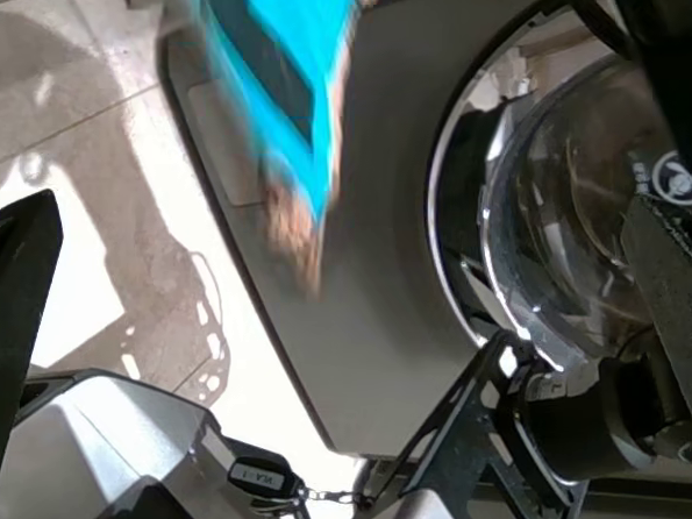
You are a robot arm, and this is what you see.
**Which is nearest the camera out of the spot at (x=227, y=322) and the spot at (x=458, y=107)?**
The spot at (x=458, y=107)

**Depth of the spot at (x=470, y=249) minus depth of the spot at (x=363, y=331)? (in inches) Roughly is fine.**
Approx. -8 inches

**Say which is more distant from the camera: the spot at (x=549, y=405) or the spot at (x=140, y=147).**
The spot at (x=140, y=147)

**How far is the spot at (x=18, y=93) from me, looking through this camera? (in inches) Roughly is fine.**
Approx. 32 inches

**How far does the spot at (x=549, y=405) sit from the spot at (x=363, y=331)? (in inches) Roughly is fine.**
Approx. 18 inches

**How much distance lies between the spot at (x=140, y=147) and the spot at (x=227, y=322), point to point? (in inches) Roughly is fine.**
Approx. 11 inches

